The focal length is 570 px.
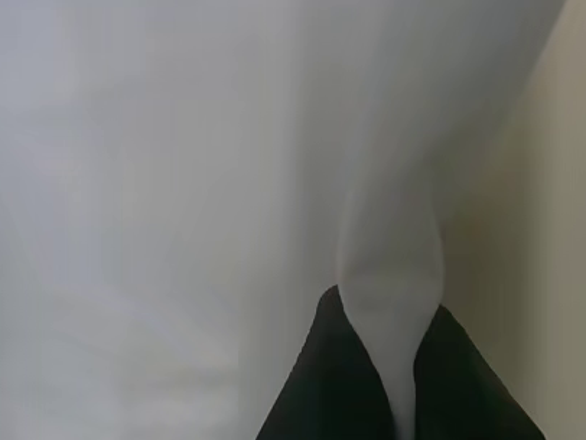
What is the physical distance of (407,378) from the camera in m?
0.064

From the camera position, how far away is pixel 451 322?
68mm

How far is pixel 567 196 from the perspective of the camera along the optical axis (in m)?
0.123

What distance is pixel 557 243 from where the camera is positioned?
12.4 centimetres

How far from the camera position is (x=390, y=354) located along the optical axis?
6.6cm

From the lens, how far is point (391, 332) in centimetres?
6.8
